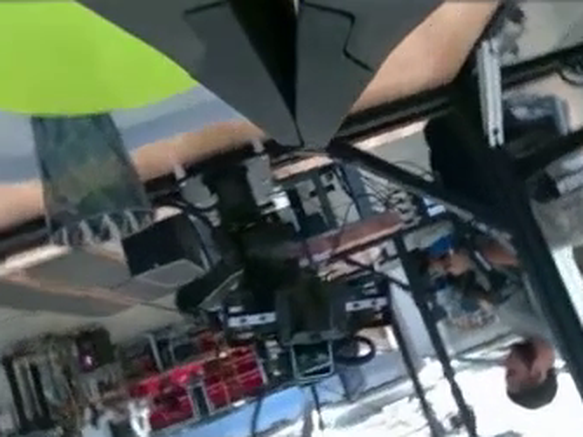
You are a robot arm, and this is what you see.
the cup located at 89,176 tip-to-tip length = 0.116 meters
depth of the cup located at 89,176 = 0.481 meters
